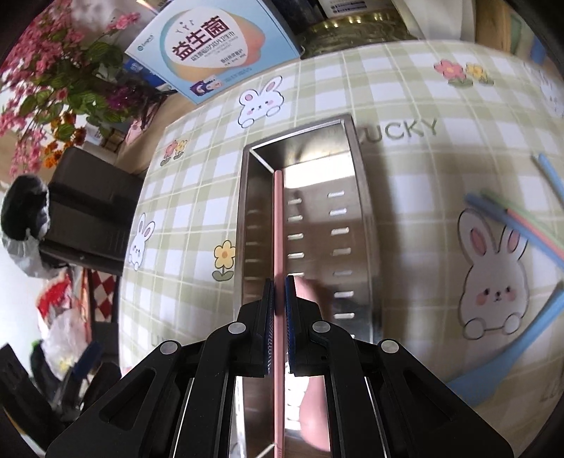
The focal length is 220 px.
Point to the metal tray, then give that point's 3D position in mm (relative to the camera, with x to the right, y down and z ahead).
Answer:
[363, 197], at (50, -21, 121)

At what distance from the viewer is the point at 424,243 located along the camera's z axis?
0.129 meters

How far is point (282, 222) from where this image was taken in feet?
0.612

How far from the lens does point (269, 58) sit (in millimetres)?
305

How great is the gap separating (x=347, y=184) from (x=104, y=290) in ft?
5.802

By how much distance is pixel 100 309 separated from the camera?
1123 mm

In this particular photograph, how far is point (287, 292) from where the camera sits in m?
0.105

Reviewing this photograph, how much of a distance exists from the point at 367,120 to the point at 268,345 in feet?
0.661

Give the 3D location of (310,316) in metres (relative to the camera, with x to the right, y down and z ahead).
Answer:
(0.014, 0.036, 0.090)

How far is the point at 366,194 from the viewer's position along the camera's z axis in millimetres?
120

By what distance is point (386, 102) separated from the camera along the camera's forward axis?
0.169 metres

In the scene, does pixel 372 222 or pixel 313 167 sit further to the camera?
pixel 313 167

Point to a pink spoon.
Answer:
(310, 296)

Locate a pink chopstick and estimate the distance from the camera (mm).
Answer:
(279,226), 185 mm

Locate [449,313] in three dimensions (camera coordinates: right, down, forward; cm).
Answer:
(11.6, 5.4, 10.7)

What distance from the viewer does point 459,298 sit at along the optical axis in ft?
0.347

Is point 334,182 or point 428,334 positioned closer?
point 428,334

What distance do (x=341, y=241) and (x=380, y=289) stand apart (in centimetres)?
6.3

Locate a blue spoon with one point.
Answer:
(511,356)

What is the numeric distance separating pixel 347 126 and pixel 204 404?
17.0cm

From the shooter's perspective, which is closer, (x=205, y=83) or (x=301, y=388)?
(x=301, y=388)
